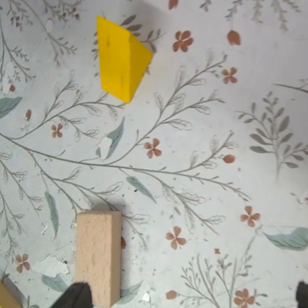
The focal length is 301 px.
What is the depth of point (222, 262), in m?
0.20
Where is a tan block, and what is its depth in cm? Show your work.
Position in the image: (98, 255)
Endpoints: (75, 254), (121, 255)
Span in pixels = sqrt((121 - 75)**2 + (255 - 254)**2) = 46 px
True span ~ 3.3 cm
Depth = focal length * true span / span in pixels = 301 * 3.3 / 46 = 21.6 cm
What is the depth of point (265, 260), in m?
0.20
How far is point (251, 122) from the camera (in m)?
0.21
